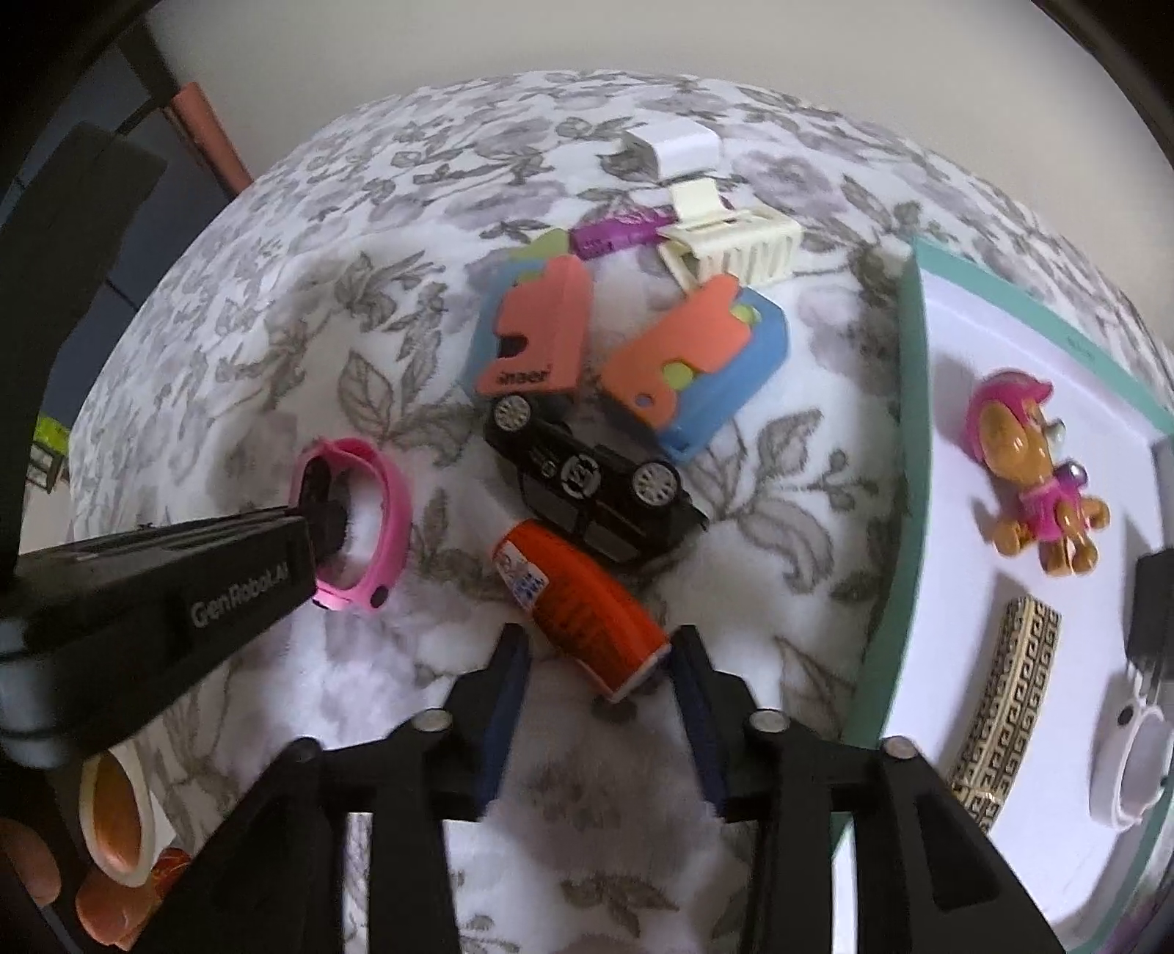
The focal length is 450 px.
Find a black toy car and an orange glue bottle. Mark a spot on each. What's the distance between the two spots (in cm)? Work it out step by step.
Black toy car: at (625, 511), depth ≈ 11.0 cm
Orange glue bottle: at (588, 617), depth ≈ 10.9 cm
Difference in the image plane ≈ 2.8 cm
Depth difference = 11.0 - 10.9 = 0.1 cm
Distance = √(difference in the image plane² + depth difference²) = √(2.8² + 0.1²) = 2.8 cm
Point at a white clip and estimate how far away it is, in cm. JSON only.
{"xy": [752, 243], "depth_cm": 13.8}
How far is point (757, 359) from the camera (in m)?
0.13
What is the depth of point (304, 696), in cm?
13.3
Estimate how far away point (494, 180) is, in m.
0.22
